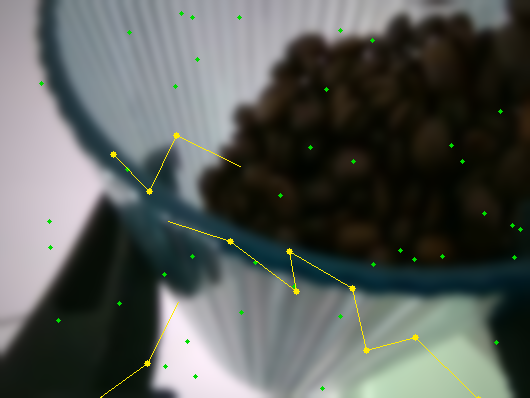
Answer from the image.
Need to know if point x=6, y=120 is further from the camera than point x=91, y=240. Yes.
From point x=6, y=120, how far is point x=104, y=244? That's roughly 30.1 centimetres.
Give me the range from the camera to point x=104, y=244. The depth is 8.7 centimetres.
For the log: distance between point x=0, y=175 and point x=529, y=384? 36.9 centimetres or so.
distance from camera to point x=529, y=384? Point x=529, y=384 sits about 8.5 centimetres away.
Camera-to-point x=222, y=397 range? It's about 54.8 centimetres away.
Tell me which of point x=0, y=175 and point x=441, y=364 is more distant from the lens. It would be point x=0, y=175.
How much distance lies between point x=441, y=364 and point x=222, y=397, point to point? I'd say 32.0 centimetres.
